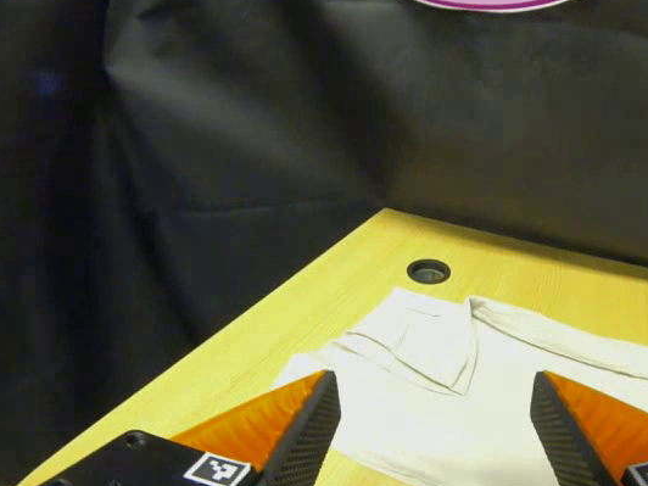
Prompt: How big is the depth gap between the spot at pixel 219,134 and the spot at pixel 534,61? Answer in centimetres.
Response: That's about 25.4cm.

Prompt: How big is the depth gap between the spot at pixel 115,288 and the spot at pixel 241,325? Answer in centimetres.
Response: That's about 26.5cm.

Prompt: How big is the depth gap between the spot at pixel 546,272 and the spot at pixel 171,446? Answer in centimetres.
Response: That's about 32.9cm.

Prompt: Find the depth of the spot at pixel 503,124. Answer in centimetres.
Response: Depth: 36.5cm.

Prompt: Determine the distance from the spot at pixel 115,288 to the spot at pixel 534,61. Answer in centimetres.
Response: Around 77.5cm, point to point.

